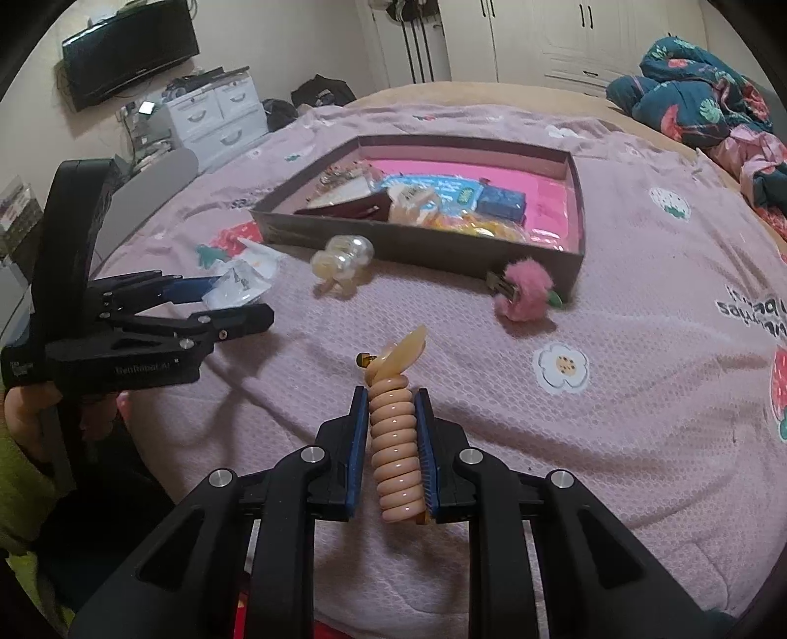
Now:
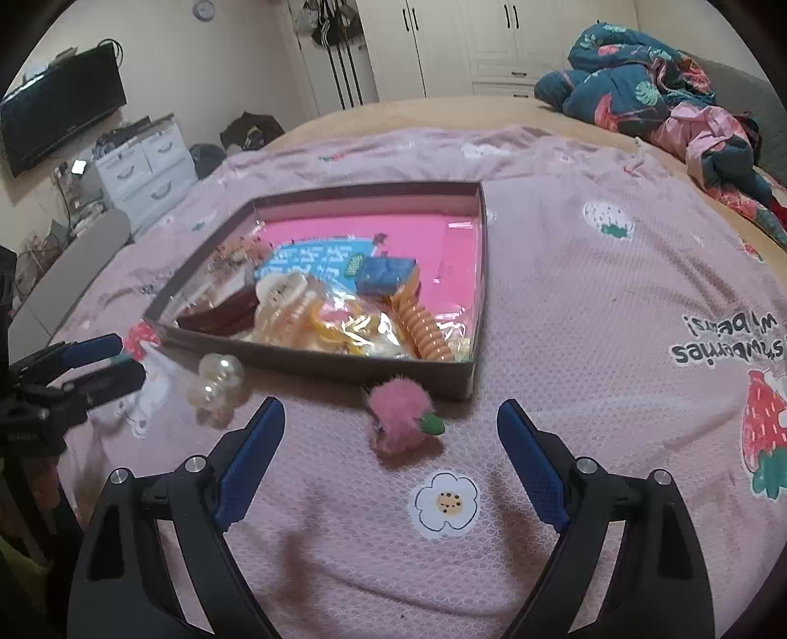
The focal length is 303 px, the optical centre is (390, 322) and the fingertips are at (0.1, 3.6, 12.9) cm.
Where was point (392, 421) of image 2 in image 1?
[529, 285]
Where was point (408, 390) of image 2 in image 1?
[538, 268]
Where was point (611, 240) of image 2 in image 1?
[672, 217]
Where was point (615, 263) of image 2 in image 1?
[675, 233]
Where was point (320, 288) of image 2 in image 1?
[439, 204]
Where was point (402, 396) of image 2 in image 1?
[534, 269]
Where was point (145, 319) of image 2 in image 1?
[254, 214]
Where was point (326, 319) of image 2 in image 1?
[450, 223]
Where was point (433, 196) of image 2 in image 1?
[527, 157]
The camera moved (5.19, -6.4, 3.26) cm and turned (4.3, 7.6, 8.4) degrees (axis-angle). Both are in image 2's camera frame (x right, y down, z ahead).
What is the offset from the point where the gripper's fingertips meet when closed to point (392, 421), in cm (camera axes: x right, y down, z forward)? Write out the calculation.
Same point in image 1: (529, 285)
Lens distortion: too large to triangulate
Depth by eye ~ 13.3 cm
Right of the camera ~ 0.1 cm
Down from the camera ~ 4.5 cm
Offset = (right, down, depth) - fingertips = (0.1, 4.5, 13.3) - (0.1, 3.6, 12.9) = (0.0, 0.9, 0.4) cm
Between the fingers? yes
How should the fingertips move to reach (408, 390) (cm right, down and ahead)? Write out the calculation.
Same point in image 1: (538, 268)
Lens distortion: too large to triangulate
Depth by eye ~ 14.2 cm
Right of the camera = (x - centre x) * depth / focal length = (408 - 390) * 14.2 / 303 = 0.8 cm
Down from the camera = (y - centre y) * depth / focal length = (390 - 322) * 14.2 / 303 = 3.2 cm
Offset = (right, down, depth) - fingertips = (0.8, 3.2, 14.2) - (0.1, 3.6, 12.9) = (0.7, -0.4, 1.3) cm
Between the fingers? maybe
